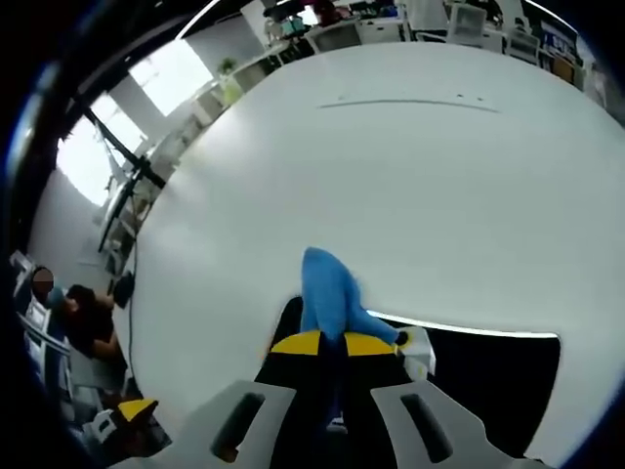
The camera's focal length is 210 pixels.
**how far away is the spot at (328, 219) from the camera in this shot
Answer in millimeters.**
188 mm

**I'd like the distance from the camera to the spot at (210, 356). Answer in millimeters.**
163 mm

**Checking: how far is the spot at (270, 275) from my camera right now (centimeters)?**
18.2 cm

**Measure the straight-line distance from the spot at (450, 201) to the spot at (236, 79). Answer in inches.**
150.5 in

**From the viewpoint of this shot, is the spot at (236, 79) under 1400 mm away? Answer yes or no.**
No

